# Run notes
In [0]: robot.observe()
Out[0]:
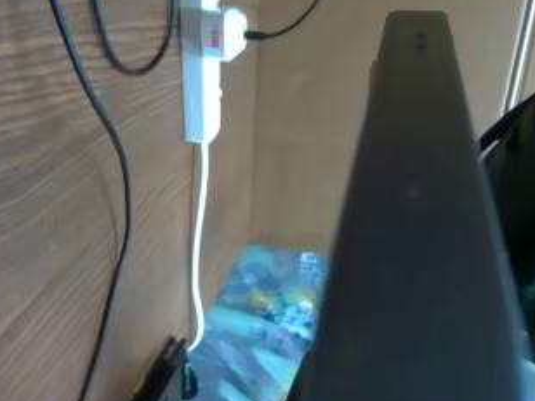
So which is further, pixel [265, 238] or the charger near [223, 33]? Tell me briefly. Farther: pixel [265, 238]
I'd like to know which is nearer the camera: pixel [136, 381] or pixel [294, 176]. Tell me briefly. Going with pixel [136, 381].
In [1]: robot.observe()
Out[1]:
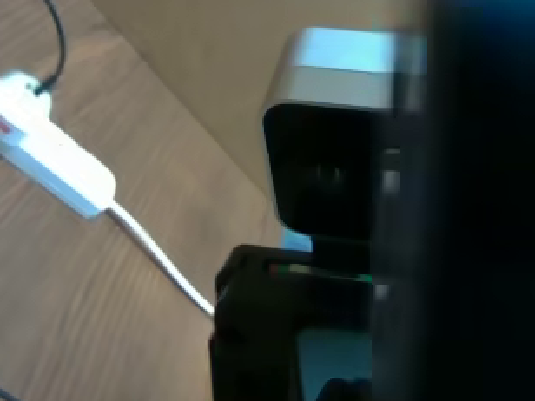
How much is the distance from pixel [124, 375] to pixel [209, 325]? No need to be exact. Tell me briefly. I'd say 6 in.
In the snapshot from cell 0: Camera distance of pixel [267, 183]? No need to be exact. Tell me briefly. Pixel [267, 183] sits about 42 in away.
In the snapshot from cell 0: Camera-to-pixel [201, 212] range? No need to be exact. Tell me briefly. Looks like 29 in.
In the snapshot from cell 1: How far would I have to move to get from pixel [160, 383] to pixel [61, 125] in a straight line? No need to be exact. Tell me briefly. Roughly 12 in.
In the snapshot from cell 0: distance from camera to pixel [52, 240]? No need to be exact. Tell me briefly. Maybe 17 in.
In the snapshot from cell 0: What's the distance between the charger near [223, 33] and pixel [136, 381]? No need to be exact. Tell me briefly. About 14 in.
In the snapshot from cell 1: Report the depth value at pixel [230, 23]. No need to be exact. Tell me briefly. It's about 34 in away.
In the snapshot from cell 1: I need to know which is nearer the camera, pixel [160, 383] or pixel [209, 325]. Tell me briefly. Pixel [160, 383] sits closer.
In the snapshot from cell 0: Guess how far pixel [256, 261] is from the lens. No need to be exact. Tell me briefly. 44 in from the camera.
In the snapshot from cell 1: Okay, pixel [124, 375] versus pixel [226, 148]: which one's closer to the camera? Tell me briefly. Pixel [124, 375] is closer.
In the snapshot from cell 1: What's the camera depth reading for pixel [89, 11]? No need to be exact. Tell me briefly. Roughly 34 in.
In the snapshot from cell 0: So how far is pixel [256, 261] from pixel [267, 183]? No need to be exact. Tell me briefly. They're about 7 in apart.
